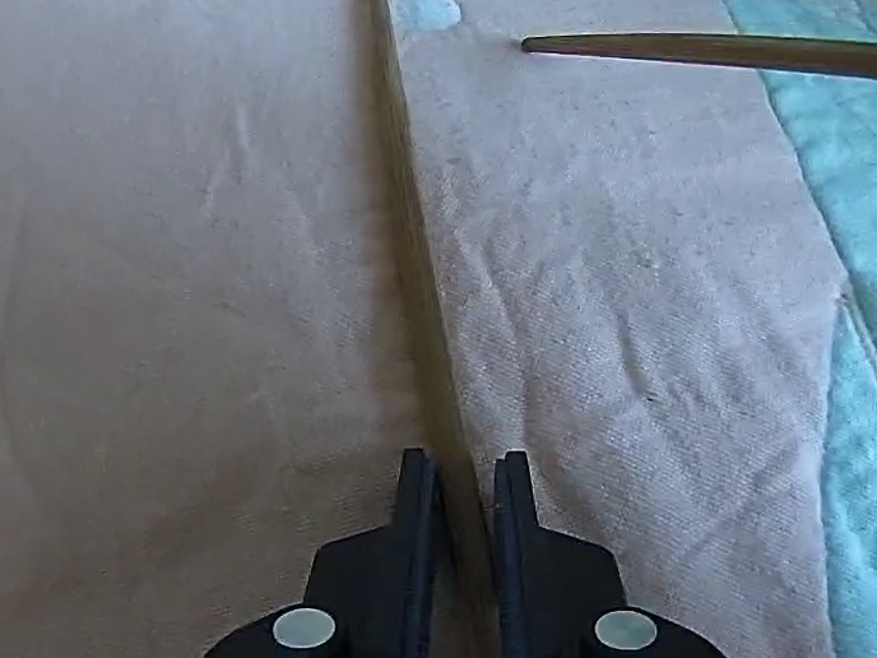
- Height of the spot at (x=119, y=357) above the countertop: 0 mm.
